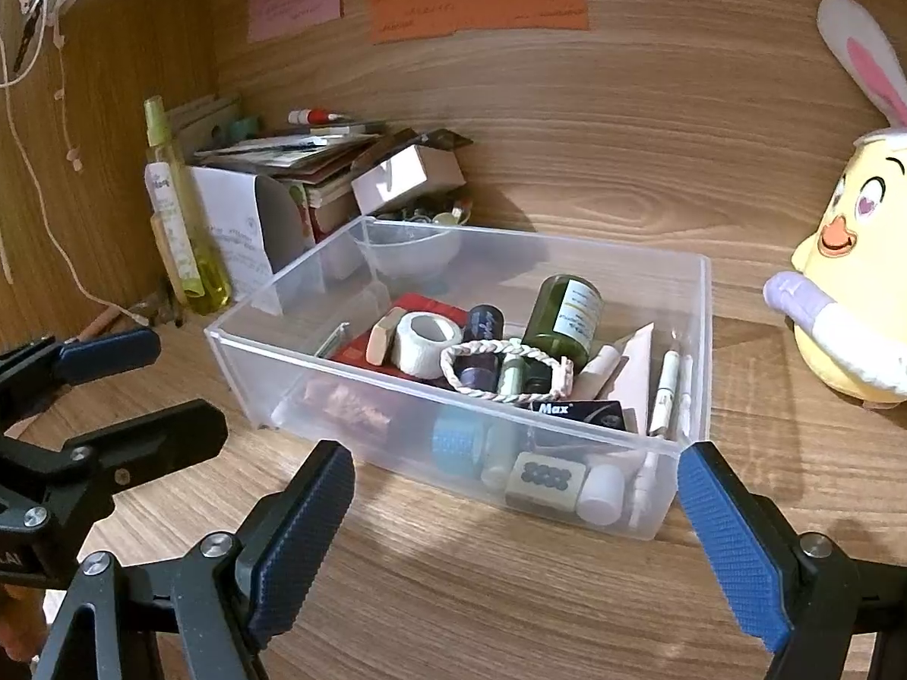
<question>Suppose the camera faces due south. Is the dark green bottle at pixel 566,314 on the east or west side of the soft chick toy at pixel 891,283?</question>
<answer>East.</answer>
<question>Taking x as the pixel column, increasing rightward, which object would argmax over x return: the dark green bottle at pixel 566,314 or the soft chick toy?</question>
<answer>The soft chick toy.</answer>
